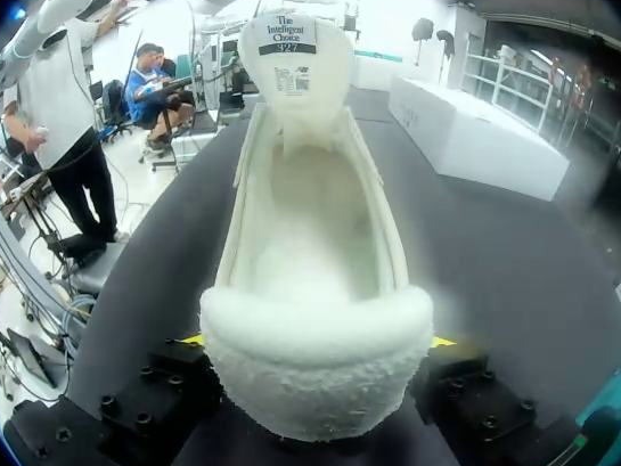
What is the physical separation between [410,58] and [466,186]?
14.699ft

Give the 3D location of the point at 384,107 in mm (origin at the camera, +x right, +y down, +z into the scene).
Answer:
(203, -354, 587)

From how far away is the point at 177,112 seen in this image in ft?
6.329

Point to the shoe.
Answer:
[312,308]

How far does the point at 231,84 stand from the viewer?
323.9 cm

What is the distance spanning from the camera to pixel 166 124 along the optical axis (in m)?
1.622

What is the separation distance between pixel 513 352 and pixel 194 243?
286mm

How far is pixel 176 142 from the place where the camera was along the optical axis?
162.4 cm

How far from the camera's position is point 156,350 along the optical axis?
63 mm

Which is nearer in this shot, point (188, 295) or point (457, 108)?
point (188, 295)

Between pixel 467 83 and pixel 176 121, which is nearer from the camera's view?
pixel 176 121

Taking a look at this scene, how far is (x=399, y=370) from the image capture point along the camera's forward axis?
0.051 meters

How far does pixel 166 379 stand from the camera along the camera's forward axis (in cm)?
5.6

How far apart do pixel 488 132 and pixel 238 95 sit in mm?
2337

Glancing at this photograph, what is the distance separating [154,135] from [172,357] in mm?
2583

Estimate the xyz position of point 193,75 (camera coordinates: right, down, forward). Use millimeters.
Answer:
(-1014, -1339, 1550)

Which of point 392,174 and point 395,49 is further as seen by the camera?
point 395,49

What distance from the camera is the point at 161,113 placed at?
1733 millimetres
